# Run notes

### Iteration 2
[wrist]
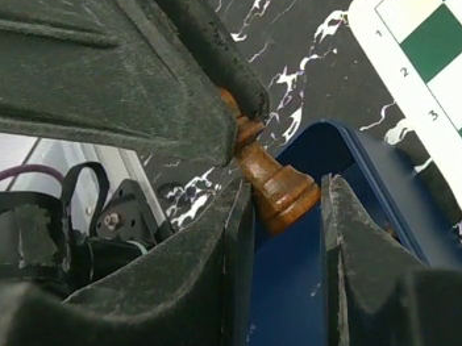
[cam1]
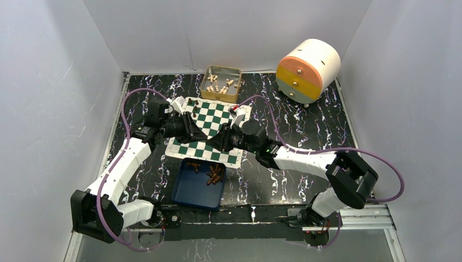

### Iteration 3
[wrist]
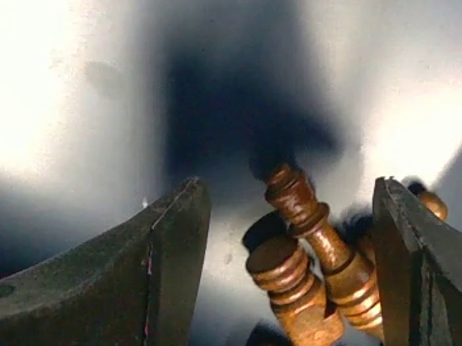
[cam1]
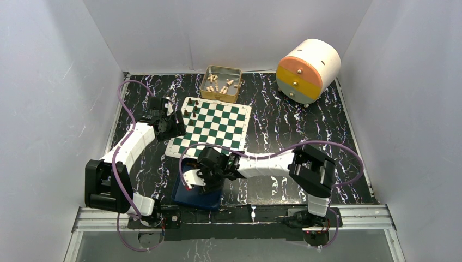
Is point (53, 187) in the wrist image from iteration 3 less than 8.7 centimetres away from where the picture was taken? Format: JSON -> {"value": false}
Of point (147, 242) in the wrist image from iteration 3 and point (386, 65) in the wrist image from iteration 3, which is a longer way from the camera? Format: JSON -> {"value": "point (386, 65) in the wrist image from iteration 3"}
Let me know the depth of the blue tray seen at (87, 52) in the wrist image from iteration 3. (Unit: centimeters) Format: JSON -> {"value_cm": 15.3}
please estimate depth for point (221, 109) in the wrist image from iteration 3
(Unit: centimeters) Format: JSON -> {"value_cm": 16.0}
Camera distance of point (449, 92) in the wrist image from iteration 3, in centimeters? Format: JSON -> {"value_cm": 16.1}
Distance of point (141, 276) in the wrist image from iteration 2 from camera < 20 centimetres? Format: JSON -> {"value": true}
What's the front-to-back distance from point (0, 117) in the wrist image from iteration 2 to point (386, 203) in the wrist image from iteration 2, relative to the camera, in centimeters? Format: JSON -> {"value_cm": 12.2}
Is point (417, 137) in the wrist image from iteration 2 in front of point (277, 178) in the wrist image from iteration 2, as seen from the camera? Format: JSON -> {"value": false}
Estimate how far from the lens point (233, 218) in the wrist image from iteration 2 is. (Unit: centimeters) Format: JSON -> {"value_cm": 11.8}
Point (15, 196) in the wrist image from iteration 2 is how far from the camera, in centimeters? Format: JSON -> {"value_cm": 40.7}
